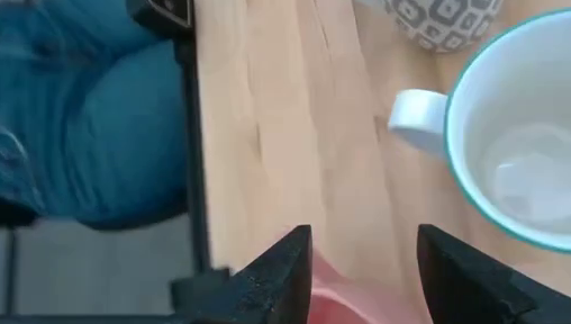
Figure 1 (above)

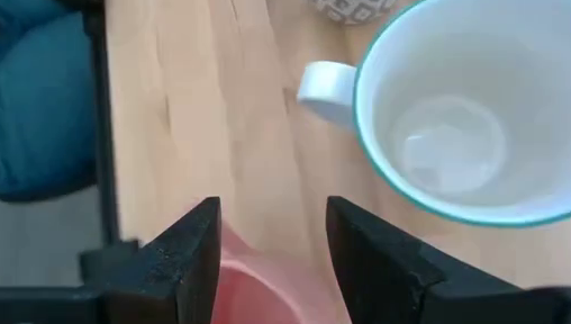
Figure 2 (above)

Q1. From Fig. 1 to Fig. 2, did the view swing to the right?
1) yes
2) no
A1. 1

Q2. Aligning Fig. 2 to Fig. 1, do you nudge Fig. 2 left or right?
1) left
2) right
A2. 2

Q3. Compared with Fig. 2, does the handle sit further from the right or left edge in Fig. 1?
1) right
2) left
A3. 2

